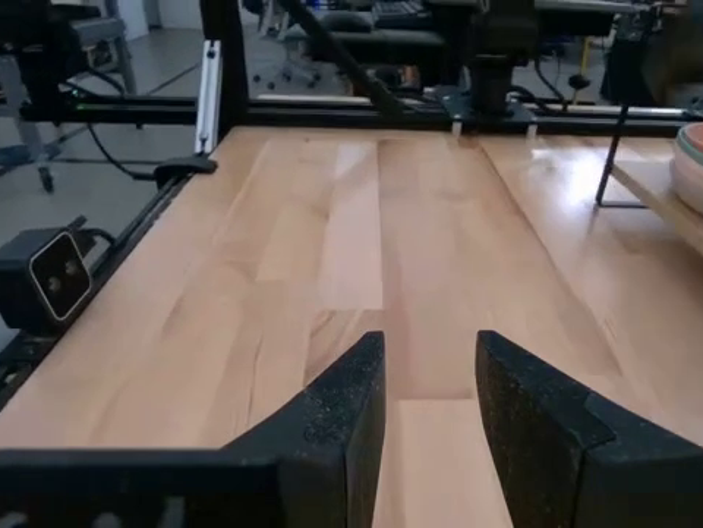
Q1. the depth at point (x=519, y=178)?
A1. Roughly 52.2 centimetres.

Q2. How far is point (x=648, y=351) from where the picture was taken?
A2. That's 28.1 centimetres.

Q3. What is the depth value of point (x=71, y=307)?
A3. Its depth is about 30.3 centimetres.

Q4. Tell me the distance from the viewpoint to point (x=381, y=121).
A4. Approximately 65.6 centimetres.

